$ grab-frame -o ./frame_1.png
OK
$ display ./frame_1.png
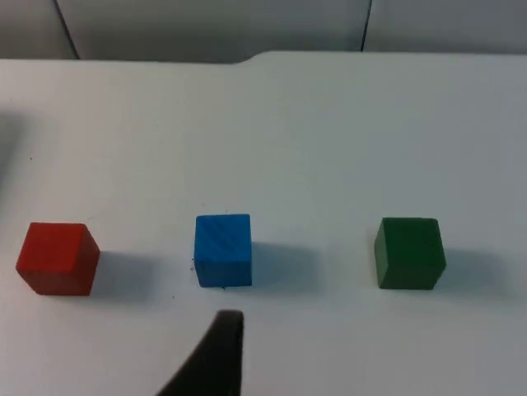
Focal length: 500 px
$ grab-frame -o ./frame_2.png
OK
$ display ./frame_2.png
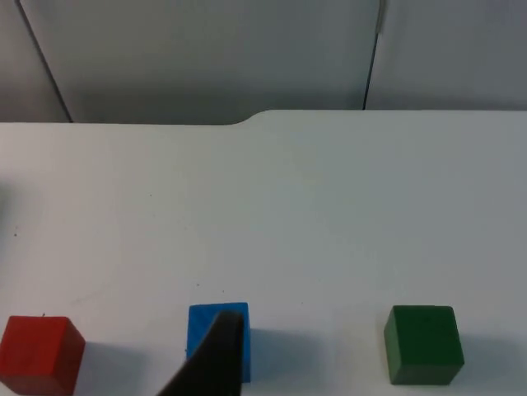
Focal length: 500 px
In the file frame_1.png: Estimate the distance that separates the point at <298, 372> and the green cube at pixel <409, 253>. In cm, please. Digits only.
14.0
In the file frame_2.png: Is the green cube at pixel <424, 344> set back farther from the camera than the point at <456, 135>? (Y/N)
N
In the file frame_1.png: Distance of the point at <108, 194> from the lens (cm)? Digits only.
54.4
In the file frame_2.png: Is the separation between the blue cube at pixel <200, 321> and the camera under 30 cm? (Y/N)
N
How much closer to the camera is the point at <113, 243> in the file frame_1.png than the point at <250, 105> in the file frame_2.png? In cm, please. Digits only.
18.6
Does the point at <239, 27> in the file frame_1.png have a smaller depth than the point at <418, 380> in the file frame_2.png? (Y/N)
N
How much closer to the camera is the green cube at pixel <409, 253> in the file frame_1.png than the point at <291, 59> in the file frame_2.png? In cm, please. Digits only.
19.9
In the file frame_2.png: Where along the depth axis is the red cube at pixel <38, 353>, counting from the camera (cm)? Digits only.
40.4
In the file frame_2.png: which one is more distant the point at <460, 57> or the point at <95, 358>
point at <460, 57>
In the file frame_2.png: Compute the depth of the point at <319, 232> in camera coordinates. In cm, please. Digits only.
53.4
